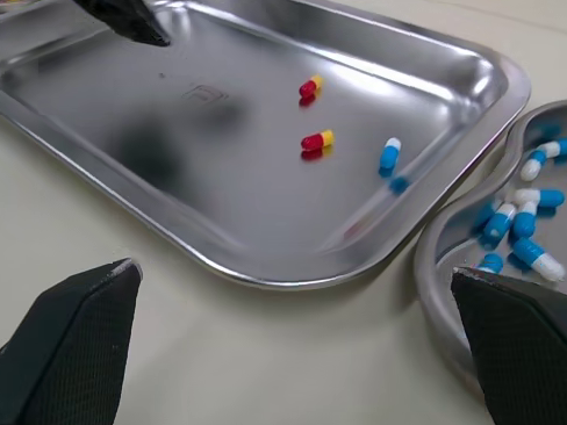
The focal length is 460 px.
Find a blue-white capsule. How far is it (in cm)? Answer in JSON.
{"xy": [529, 251], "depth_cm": 17.4}
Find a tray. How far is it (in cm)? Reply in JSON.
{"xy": [309, 216], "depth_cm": 20.4}
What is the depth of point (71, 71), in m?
0.300
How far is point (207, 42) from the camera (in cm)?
32.2
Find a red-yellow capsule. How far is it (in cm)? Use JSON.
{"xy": [322, 139], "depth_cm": 23.1}
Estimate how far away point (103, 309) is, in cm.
7.8
